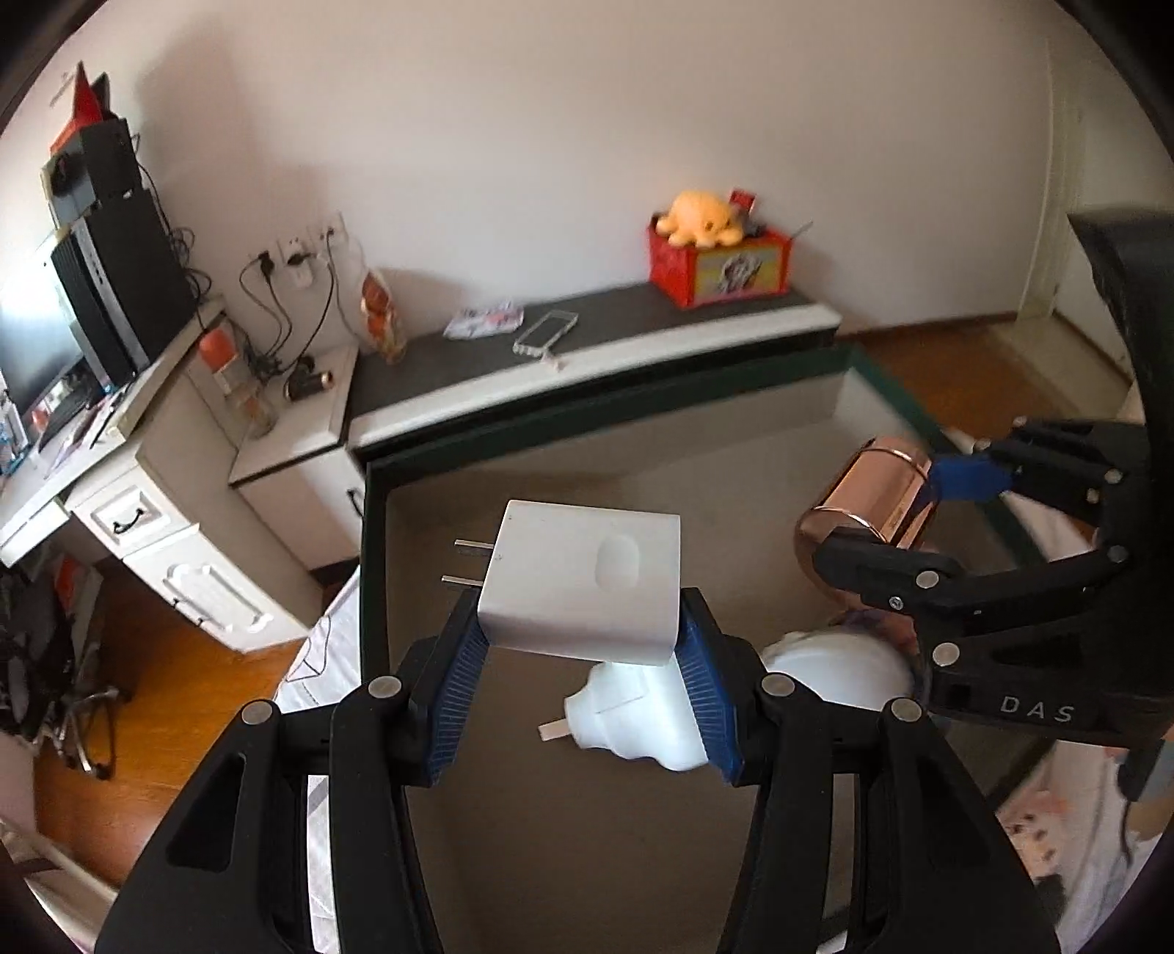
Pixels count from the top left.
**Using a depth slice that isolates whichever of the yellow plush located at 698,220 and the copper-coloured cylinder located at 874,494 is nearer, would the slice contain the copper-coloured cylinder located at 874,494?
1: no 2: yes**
2

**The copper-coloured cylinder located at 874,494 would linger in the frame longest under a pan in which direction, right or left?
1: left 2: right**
2

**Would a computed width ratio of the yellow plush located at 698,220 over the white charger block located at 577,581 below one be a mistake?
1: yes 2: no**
1

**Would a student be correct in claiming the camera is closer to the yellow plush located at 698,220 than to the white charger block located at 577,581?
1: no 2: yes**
1

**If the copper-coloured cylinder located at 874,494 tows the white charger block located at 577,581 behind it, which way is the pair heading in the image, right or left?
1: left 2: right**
2

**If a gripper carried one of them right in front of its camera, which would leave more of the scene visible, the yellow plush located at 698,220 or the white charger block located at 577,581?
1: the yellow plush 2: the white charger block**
2

